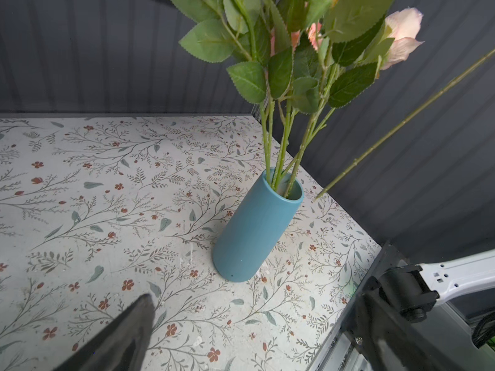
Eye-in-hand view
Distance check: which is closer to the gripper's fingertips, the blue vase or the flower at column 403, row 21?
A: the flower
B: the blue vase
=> B
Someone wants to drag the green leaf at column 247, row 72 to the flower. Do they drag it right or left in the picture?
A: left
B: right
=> B
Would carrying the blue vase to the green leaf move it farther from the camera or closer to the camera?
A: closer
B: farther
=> A
